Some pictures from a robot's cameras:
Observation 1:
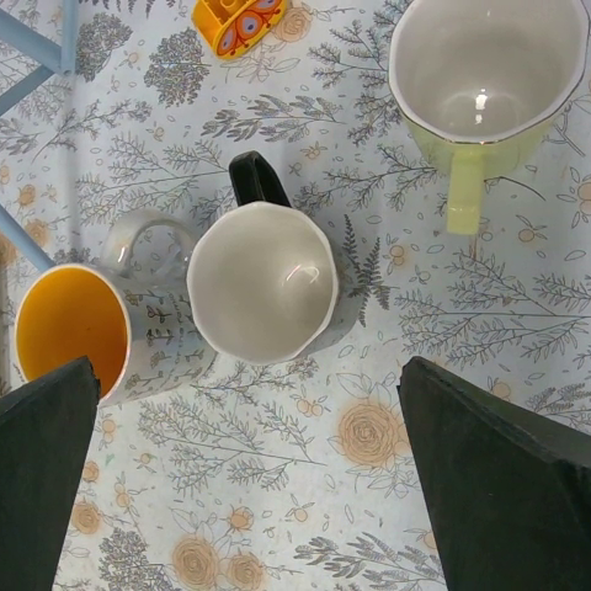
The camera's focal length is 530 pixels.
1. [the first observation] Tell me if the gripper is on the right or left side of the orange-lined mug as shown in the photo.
Right.
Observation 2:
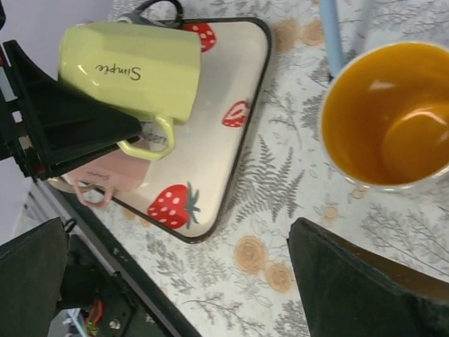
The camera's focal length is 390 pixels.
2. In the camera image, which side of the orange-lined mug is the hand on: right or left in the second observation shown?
Left.
